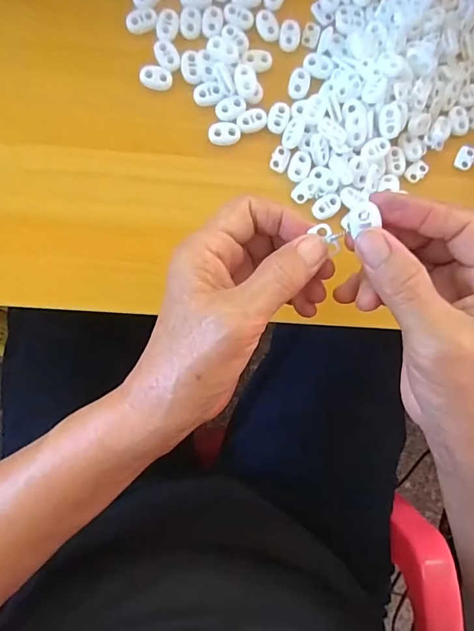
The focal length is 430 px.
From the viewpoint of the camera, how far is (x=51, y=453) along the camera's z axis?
0.722 feet

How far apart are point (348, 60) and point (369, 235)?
177mm

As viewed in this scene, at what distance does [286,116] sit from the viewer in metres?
0.31

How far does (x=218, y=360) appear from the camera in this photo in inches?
7.91

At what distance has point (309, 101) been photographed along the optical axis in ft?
1.02

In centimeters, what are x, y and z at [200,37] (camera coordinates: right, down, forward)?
(-2.6, -19.9, 30.9)

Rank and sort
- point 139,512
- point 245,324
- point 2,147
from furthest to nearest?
point 139,512, point 2,147, point 245,324

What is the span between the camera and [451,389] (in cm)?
20.2

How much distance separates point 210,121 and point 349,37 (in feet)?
0.40

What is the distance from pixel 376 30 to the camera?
1.030 feet

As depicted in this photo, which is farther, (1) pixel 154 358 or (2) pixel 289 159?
(2) pixel 289 159

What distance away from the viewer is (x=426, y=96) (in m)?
0.32

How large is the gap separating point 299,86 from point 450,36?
122 millimetres

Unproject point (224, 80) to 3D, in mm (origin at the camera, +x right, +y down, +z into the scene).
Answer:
(-9, -166, 306)

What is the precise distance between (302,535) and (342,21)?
41.0 centimetres

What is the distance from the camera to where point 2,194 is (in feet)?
0.96

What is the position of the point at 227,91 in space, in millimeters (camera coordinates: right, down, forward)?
(-7, -159, 308)

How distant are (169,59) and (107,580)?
0.35 m

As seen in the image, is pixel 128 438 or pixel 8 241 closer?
pixel 128 438

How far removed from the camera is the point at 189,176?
0.32 meters

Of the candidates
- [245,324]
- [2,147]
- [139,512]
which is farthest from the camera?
[139,512]

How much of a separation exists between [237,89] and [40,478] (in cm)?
27.7

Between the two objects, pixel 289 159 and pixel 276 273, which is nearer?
pixel 276 273
